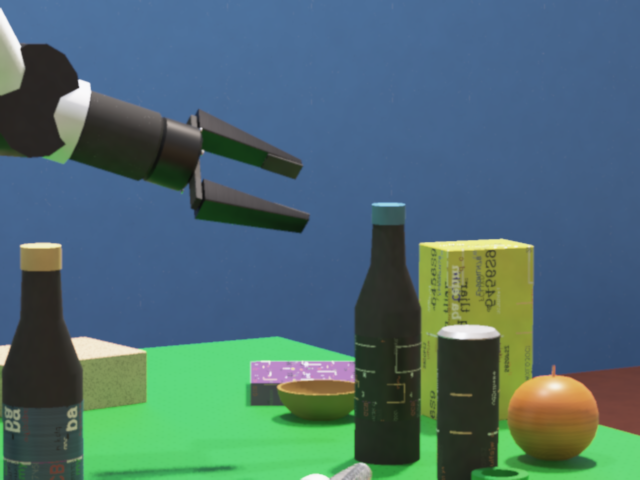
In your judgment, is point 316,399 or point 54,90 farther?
point 316,399

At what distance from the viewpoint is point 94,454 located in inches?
76.84

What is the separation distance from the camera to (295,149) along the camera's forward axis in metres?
5.82

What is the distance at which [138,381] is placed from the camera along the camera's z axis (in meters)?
2.20

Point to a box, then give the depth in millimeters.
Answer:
(478, 299), 2092 millimeters

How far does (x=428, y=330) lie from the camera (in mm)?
2121

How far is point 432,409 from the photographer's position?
2120mm

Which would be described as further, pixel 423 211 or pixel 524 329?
pixel 423 211

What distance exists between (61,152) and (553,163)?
4.52 meters

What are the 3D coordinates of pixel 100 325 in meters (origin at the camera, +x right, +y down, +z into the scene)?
(-0.573, 0.223, 5.576)

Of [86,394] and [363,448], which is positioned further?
[86,394]

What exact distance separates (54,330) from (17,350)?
0.03 m

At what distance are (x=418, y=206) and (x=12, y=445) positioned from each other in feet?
14.78

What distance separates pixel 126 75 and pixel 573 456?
3754 millimetres

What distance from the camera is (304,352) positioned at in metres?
2.53

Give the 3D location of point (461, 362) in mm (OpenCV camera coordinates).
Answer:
(119, 103, 1798)

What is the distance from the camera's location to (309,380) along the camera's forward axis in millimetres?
2164

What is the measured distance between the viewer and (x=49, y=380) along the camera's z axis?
1.56 meters

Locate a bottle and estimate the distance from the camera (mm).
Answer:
(42, 379), 1559 mm
